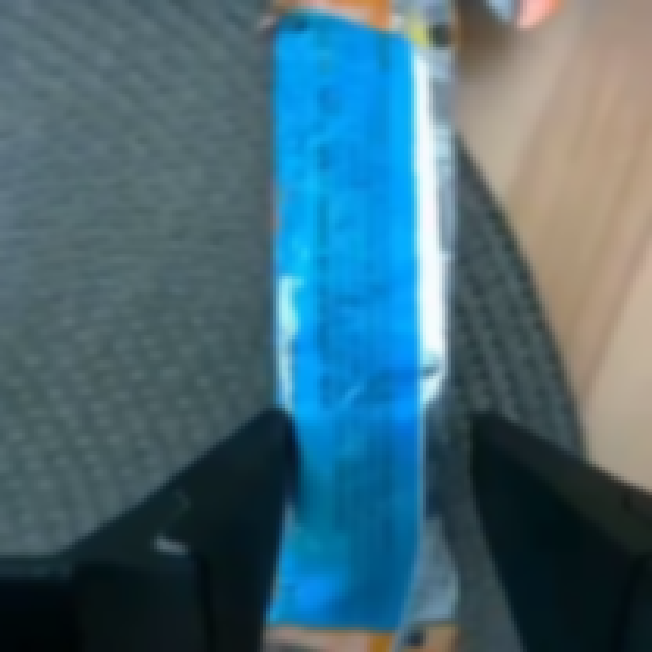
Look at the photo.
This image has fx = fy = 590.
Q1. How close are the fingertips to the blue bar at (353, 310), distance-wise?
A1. around 1.0 in

